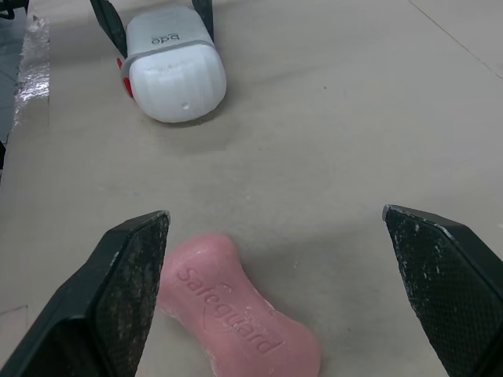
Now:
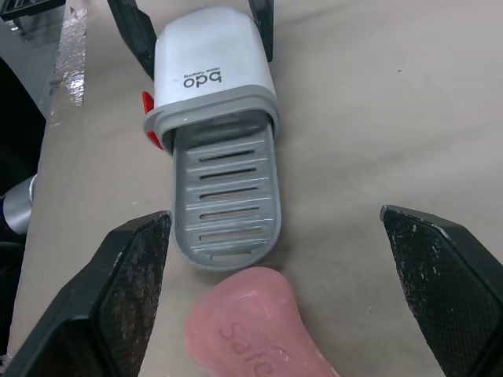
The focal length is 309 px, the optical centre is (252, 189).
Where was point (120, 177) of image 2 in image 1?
[87, 167]
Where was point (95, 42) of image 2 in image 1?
[59, 49]
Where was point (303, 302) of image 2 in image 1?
[245, 260]
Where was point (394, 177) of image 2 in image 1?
[318, 165]
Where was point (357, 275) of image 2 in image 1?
[287, 238]
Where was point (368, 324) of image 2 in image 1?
[295, 272]
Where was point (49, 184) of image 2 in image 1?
[16, 173]
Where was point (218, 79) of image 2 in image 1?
moved
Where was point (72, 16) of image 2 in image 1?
[35, 23]
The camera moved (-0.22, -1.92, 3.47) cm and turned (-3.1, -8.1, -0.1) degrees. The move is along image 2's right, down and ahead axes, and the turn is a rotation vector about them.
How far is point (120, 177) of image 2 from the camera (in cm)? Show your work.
In image 1: (87, 167)
Lens distortion: small
Without the rotation = (87, 167) rotated by (3.1, 8.1, 0.1) degrees = (139, 152)
Disparity in y = 152 − 177 = -25 px
Pixels from centre = 152 − 189 = -37 px
Depth = (focal length × move down − pixels from centre × move ahead) / disparity = (309 × (-1.92) − (-37) × 3.47) / (-25) = (-593.28 − (-128.39)) / (-25) = -464.89 / (-25) = 18.6 cm
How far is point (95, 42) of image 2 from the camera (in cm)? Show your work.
In image 1: (59, 49)
Lens distortion: small
Without the rotation = (59, 49) rotated by (3.1, 8.1, 0.1) degrees = (111, 39)
Disparity in x = 111 − 95 = 16 px
Pixels from centre = 111 − 252 = -141 px
Depth = (focal length × move right − pixels from centre × move ahead) / disparity = (309 × (-0.22) − (-141) × 3.47) / 16 = (-67.98 − (-489.27)) / 16 = 421.29 / 16 = 26.3 cm
